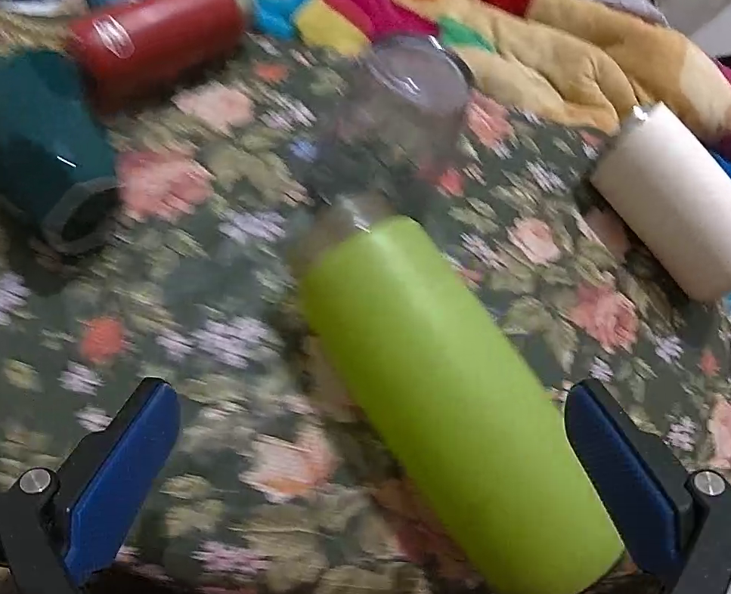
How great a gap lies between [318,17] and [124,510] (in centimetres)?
51.4

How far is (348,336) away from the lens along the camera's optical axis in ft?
0.565

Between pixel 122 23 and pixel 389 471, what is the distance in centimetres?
26.7

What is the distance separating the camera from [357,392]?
17.9cm

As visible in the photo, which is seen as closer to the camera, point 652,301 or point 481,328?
point 481,328

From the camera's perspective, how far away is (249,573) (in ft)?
0.525

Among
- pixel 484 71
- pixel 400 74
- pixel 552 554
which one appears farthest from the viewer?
pixel 484 71

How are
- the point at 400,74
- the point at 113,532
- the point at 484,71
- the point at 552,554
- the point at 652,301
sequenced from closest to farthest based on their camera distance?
1. the point at 113,532
2. the point at 552,554
3. the point at 400,74
4. the point at 652,301
5. the point at 484,71

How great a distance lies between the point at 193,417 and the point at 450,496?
0.350 ft

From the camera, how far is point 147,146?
0.763 ft

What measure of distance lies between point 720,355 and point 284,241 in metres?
0.329

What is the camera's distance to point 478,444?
6.02 inches

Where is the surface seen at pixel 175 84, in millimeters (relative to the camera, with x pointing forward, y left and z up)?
(258, 123, 134)

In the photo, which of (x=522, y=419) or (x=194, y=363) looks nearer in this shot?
(x=522, y=419)

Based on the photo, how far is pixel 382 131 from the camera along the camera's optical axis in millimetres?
198

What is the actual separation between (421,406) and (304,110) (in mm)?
200

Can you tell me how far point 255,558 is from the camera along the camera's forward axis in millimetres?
163

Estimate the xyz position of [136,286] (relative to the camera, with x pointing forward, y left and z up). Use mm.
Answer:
(198, 106, 3)

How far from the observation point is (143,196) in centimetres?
21.9

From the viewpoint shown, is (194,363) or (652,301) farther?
(652,301)

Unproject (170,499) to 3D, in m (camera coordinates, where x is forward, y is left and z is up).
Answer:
(0.163, 0.078, -0.083)

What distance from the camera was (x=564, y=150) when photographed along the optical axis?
0.326 metres

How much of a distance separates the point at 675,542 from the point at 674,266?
0.278 meters
